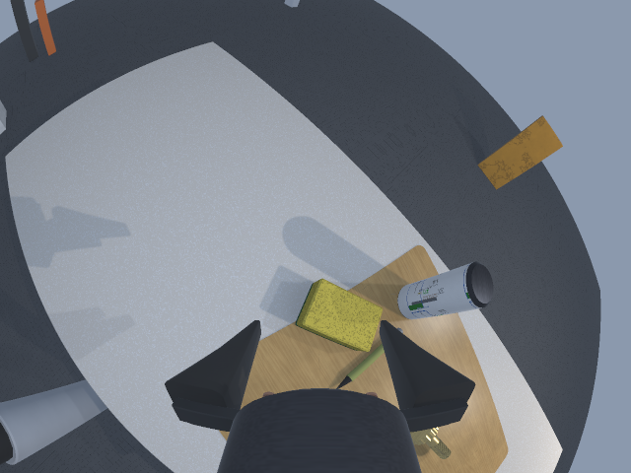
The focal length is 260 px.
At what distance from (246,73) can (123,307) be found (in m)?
0.450

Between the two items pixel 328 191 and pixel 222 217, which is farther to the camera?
pixel 328 191

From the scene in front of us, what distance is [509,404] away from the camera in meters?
0.356

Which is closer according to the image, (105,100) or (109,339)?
(109,339)

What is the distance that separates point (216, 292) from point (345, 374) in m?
0.187

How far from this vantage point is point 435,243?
1.245 meters

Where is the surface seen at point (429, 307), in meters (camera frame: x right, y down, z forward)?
(0.141, 0.088, 0.286)

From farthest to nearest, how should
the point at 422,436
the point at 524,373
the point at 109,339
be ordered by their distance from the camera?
the point at 524,373
the point at 422,436
the point at 109,339

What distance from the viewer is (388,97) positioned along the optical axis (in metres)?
1.623

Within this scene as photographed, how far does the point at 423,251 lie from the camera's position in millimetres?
396

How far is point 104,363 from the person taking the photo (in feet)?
0.636

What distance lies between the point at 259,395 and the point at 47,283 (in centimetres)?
30.6

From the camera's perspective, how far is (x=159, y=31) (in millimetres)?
1182

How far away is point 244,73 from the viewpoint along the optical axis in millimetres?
412

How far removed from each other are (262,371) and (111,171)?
33.2 cm

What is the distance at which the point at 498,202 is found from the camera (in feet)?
5.531

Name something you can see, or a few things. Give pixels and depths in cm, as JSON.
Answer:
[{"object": "bolt", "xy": [433, 443], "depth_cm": 25.0}, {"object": "sponge", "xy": [339, 315], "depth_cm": 27.6}, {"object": "marker", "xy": [364, 365], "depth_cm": 28.7}, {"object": "can", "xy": [448, 293], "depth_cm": 25.5}]

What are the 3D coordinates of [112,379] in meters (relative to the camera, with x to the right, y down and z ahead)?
(-0.229, 0.162, 0.191)
